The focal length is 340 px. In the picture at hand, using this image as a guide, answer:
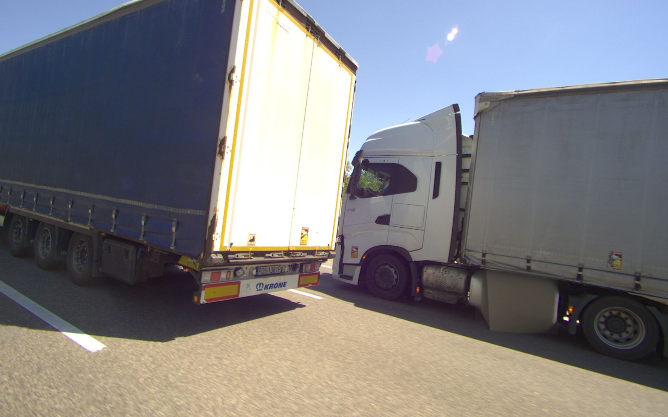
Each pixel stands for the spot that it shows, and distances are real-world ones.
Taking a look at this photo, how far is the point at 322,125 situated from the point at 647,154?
197 inches

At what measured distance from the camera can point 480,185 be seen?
6.30 metres

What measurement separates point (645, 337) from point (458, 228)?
3064 millimetres

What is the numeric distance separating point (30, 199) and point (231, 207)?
16.6 feet

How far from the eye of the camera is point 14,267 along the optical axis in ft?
19.3

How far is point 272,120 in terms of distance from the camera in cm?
324

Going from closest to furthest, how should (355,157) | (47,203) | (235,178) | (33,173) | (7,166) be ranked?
(235,178), (355,157), (47,203), (33,173), (7,166)

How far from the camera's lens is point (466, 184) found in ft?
21.1

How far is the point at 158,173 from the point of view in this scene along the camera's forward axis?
13.7ft

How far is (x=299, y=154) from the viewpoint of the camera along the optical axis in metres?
3.28

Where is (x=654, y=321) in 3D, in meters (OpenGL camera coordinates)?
(4.75, -1.49, -5.12)

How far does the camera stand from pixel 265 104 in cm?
330

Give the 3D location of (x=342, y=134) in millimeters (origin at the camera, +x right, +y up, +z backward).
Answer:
(81, 906, -3876)

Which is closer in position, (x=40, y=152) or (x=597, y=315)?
(x=597, y=315)

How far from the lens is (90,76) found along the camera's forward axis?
5.31 metres

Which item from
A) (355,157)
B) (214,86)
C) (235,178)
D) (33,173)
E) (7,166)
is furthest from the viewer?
(7,166)

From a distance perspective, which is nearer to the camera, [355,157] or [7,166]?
[355,157]

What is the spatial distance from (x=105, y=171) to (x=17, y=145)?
3.54 meters

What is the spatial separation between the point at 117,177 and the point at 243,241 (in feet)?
8.36

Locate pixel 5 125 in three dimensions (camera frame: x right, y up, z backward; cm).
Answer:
(-690, 186, -717)

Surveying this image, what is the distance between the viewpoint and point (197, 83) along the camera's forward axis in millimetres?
3901

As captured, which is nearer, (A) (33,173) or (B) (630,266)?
(B) (630,266)

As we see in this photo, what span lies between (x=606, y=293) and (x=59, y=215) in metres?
9.05
